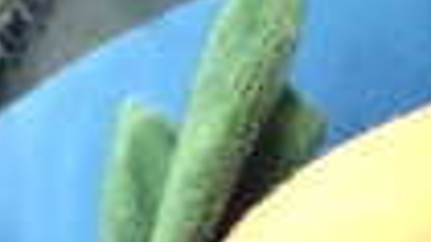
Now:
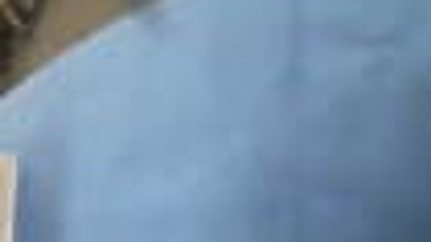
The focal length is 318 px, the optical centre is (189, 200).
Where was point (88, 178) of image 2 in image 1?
out of view
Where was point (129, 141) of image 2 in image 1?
out of view
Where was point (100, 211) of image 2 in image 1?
out of view
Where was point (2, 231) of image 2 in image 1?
out of view
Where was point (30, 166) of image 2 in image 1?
out of view
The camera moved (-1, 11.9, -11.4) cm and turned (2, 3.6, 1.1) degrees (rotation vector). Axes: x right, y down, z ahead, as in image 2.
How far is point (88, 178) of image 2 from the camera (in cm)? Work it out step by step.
Same point in image 1: out of view, so can't triangulate
Depth by eye ≈ 31.2 cm
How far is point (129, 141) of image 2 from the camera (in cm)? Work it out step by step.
Same point in image 1: out of view, so can't triangulate
Depth by eye ≈ 27.8 cm
